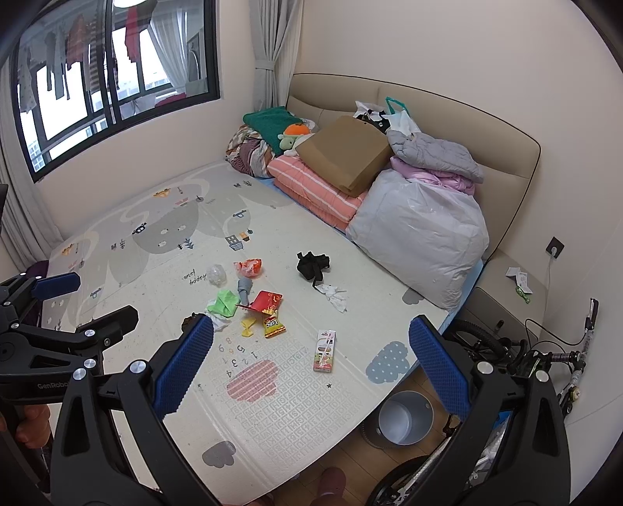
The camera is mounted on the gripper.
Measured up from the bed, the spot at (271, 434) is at 0.0 centimeters.
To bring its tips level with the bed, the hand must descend 55.8 centimeters.
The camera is 67.4 centimeters above the bed.
